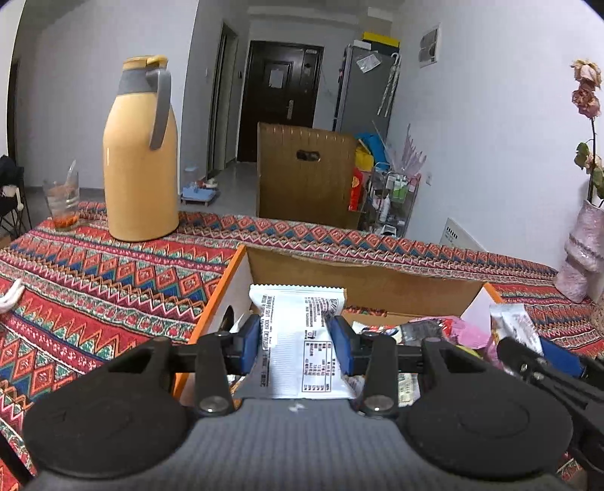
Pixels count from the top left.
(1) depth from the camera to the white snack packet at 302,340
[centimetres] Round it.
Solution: 14 cm
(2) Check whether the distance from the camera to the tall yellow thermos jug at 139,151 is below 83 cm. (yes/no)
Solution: yes
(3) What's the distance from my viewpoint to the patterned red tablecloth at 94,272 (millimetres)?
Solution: 332 mm
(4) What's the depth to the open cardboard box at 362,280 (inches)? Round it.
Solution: 13 in
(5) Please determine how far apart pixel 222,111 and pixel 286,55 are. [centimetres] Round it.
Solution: 151 cm
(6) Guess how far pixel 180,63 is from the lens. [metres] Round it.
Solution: 1.97 m
